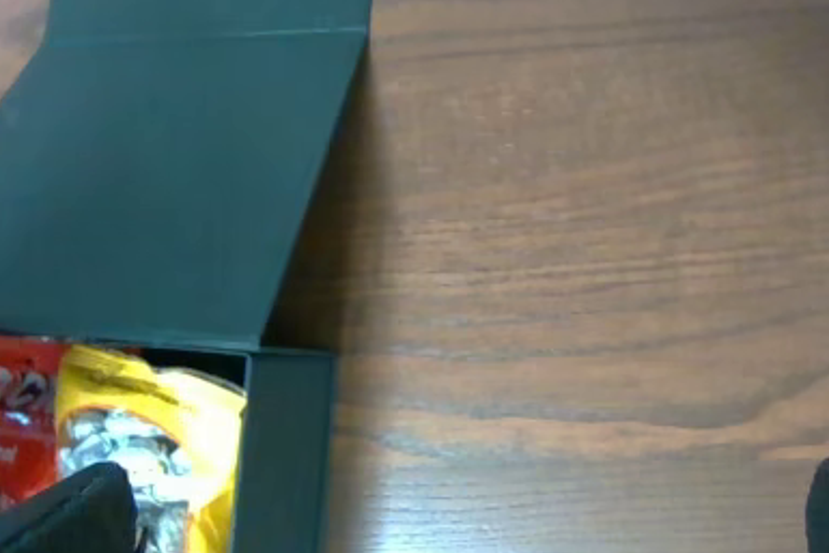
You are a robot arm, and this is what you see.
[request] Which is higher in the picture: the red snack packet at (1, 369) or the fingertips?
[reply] the red snack packet at (1, 369)
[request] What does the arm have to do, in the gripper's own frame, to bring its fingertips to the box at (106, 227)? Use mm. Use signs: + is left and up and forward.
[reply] (+159, -44, +214)
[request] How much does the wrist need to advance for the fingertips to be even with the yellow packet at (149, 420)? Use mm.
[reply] 157
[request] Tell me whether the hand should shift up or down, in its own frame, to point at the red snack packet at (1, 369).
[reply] down
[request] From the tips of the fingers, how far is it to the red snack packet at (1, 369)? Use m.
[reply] 0.333
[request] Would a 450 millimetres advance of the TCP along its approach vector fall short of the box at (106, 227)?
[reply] no
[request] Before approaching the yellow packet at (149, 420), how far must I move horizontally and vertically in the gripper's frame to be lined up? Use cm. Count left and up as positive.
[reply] (+12.7, -10.6)
